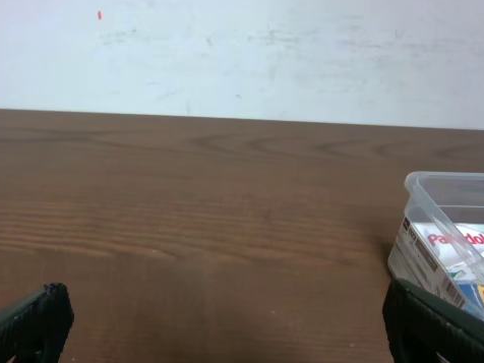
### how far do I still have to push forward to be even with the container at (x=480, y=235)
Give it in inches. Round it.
6

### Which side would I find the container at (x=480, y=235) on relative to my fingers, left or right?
right

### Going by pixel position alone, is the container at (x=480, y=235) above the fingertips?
yes

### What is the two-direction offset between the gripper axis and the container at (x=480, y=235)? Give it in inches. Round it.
right by 9 / down by 4

